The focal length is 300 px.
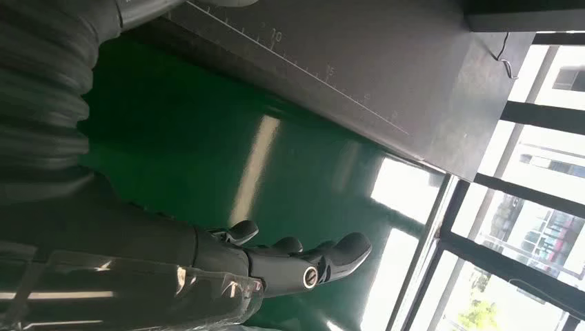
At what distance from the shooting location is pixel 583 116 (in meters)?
1.894

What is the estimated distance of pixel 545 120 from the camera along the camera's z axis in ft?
6.639

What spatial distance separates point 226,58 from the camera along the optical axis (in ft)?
0.475

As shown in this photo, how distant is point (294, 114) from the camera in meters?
0.293
